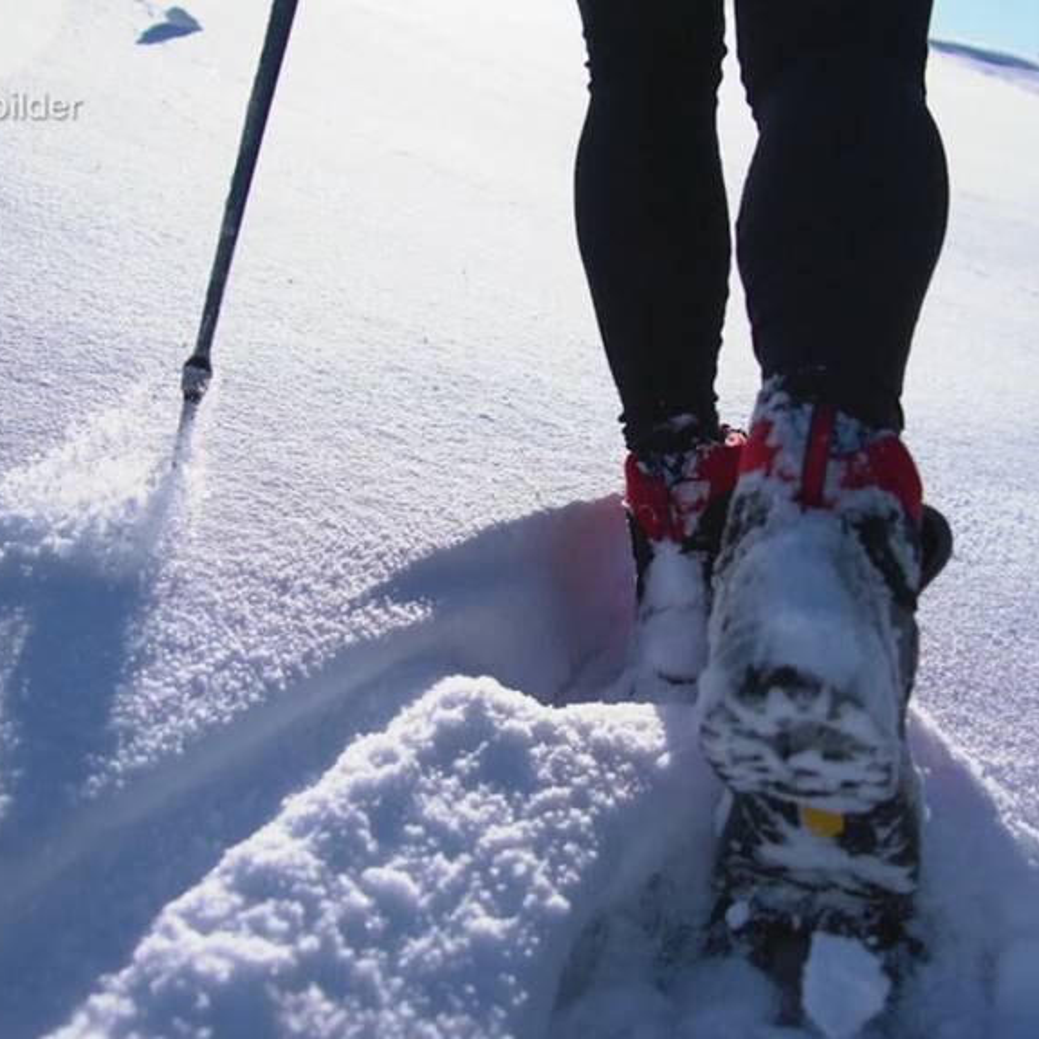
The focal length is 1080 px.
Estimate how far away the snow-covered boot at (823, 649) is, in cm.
56.1
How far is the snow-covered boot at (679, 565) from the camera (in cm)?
81.4
